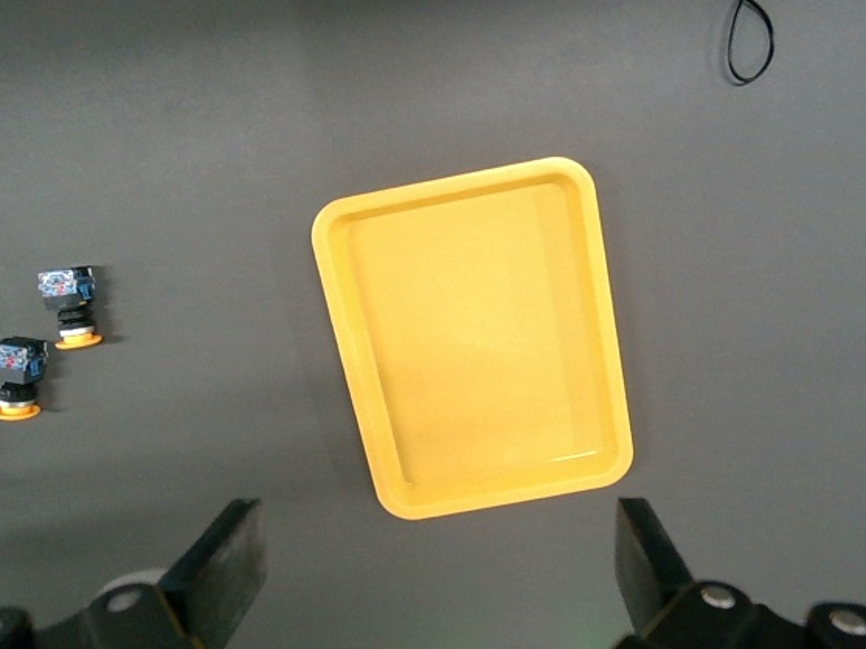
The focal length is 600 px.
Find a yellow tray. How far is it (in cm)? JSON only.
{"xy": [466, 283], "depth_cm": 59.2}
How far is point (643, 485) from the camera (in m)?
0.644
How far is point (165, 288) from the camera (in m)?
0.601
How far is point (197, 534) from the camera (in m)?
0.663
